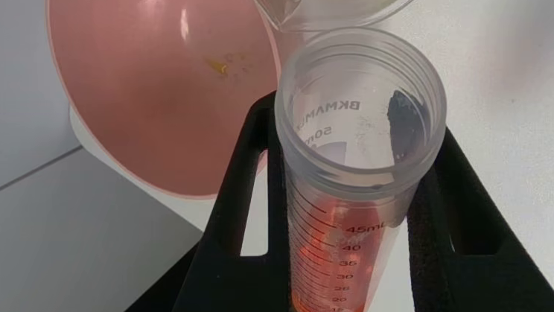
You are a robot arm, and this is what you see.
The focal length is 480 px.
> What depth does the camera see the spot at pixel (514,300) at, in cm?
The depth is 7 cm.
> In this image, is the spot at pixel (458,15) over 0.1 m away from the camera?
yes
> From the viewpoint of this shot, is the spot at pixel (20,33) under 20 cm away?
no
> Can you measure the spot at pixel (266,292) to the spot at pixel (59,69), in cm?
About 25 cm apart.
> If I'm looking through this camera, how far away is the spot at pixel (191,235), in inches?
Its depth is about 35 in.
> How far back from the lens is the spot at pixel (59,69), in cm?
28 cm or so.
